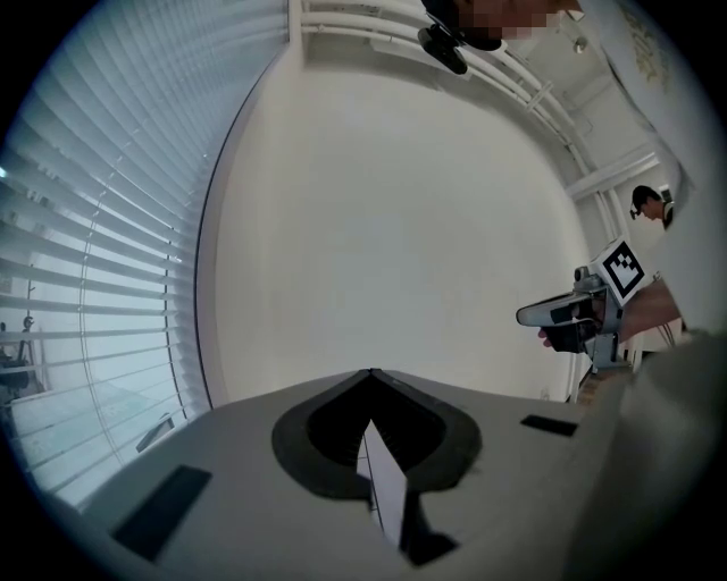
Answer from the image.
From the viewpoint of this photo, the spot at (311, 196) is 519 mm away.
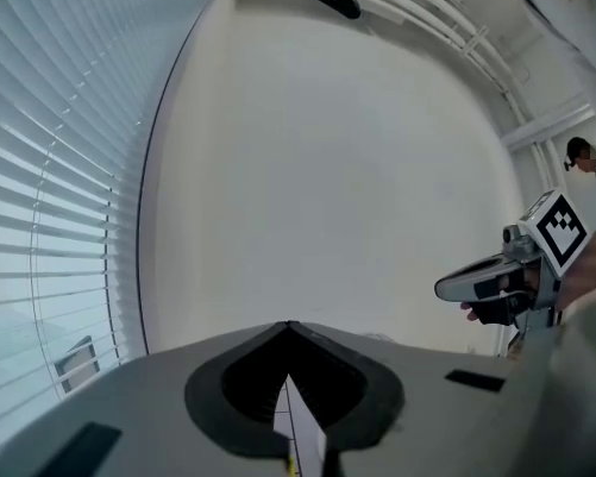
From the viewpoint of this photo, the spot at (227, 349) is 71 mm away.
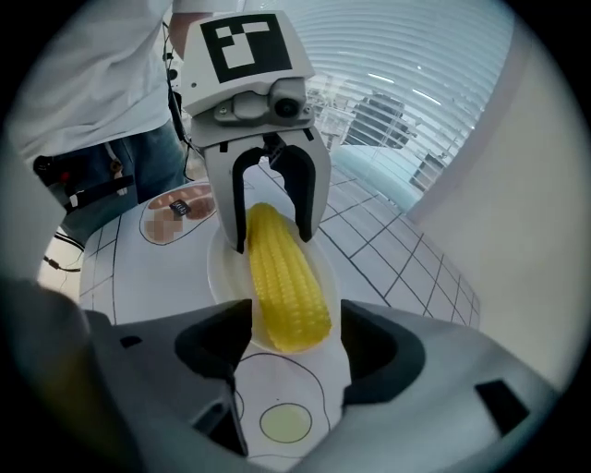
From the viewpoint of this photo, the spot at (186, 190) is 203 mm away.
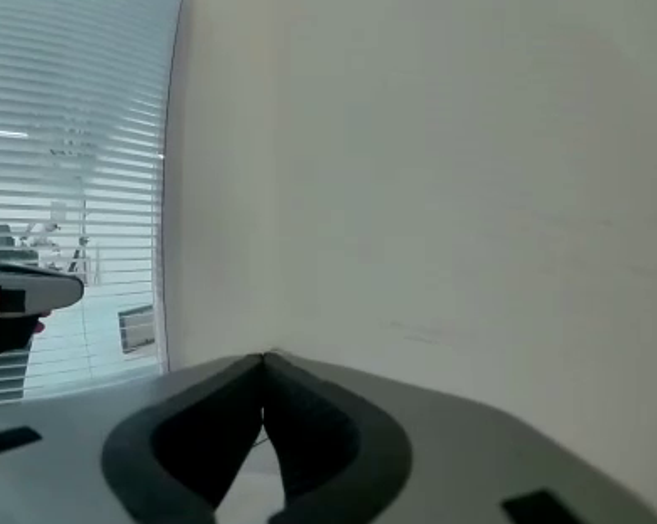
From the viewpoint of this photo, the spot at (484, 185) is 370 mm away.
